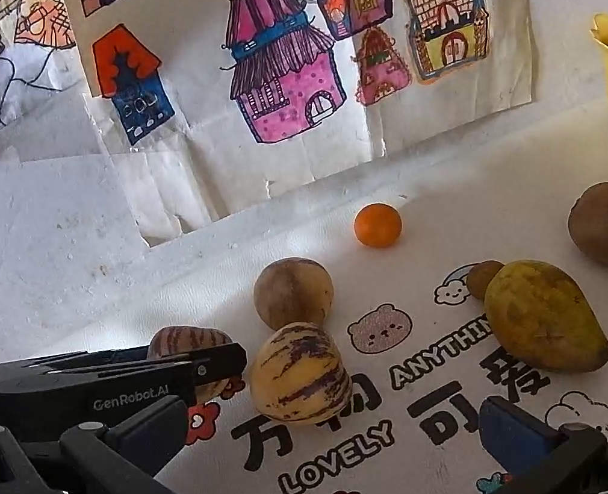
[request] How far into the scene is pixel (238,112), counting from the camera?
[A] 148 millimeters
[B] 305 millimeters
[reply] [B] 305 millimeters
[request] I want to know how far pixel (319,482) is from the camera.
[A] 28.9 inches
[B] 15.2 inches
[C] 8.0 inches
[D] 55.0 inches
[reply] [C] 8.0 inches
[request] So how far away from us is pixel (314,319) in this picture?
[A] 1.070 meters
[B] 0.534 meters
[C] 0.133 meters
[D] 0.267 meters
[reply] [D] 0.267 meters
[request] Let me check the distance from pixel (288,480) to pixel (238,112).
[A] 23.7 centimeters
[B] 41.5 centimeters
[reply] [A] 23.7 centimeters
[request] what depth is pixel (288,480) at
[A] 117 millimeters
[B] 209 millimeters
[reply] [B] 209 millimeters
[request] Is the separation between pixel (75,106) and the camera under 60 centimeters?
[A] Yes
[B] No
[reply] [A] Yes
